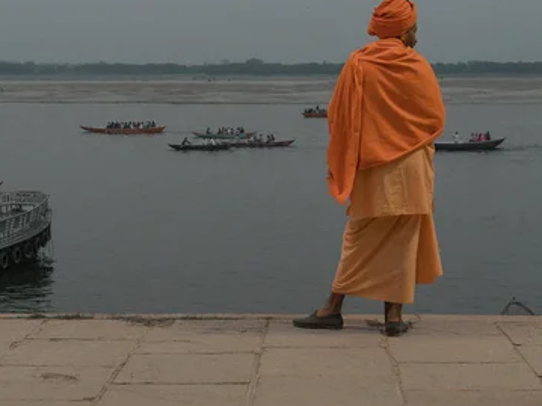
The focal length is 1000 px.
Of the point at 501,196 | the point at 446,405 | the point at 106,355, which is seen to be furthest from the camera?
the point at 501,196

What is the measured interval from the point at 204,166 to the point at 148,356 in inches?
2290

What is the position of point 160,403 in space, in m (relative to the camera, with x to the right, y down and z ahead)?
(-0.50, 0.91, 4.53)

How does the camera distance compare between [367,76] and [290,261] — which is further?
[290,261]

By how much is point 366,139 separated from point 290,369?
4.96 ft

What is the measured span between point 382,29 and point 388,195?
1.05 metres

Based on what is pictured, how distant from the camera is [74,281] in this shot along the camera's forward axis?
28.8m

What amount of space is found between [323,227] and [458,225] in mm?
5349

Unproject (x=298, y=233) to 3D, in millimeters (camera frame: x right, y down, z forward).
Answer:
(976, 1084, 35961)

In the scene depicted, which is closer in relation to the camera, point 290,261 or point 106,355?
point 106,355

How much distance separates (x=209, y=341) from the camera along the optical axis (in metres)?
5.62

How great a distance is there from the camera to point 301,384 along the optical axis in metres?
4.81

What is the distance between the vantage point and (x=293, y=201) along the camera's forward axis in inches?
1783

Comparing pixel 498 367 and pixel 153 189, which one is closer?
pixel 498 367

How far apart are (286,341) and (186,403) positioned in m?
1.23

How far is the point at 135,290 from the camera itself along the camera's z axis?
26.9m

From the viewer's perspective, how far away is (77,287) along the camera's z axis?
28.0 metres

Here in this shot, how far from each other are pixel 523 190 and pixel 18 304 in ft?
100.0

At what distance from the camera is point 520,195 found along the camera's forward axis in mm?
48220

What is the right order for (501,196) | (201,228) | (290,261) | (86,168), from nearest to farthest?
(290,261) → (201,228) → (501,196) → (86,168)

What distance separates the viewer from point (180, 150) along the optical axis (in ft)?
244

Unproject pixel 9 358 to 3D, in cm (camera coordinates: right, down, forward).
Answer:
(-139, 82, 528)

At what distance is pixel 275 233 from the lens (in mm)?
36253
